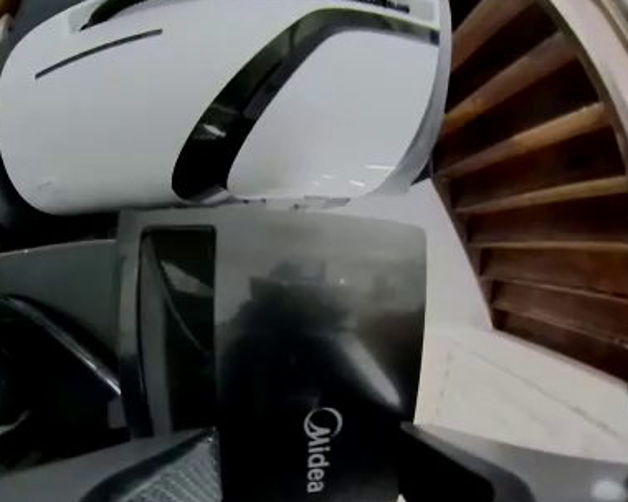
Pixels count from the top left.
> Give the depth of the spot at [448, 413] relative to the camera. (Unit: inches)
about 85.5 in
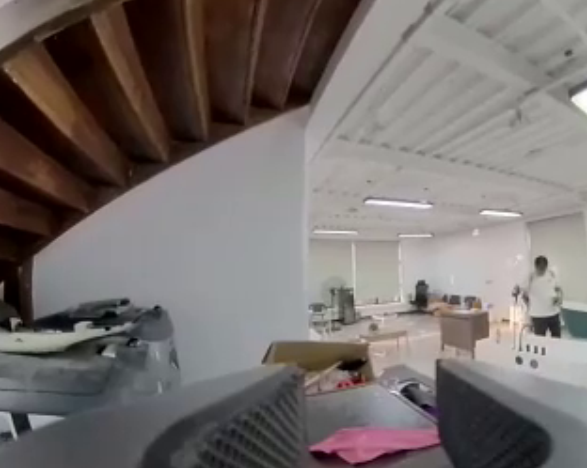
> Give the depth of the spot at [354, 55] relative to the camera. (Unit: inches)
about 50.3 in
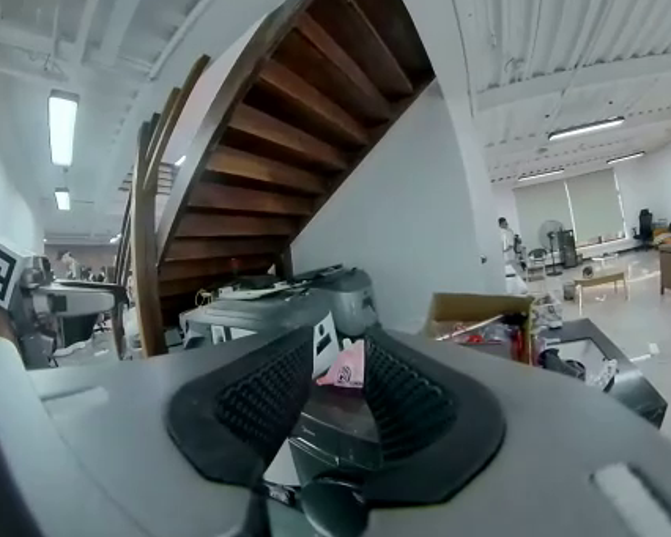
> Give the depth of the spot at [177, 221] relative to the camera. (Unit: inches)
about 49.7 in
